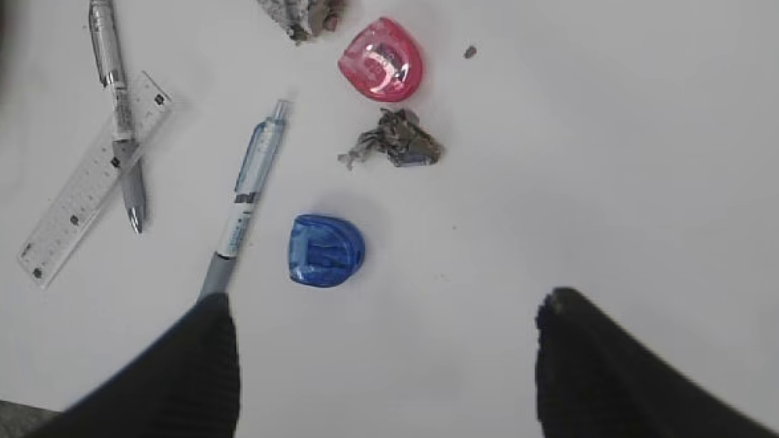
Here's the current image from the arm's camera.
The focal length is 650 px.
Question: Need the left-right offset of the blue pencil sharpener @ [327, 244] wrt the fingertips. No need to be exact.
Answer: 0.03 m to the left

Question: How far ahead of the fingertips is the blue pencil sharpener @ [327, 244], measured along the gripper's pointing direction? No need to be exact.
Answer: 0.20 m

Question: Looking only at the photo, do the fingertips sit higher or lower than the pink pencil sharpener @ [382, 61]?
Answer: lower

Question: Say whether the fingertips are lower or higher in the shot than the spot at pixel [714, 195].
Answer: lower

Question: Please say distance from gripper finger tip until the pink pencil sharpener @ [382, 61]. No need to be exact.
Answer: 0.22 m

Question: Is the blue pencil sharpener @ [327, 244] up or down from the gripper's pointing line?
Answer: down

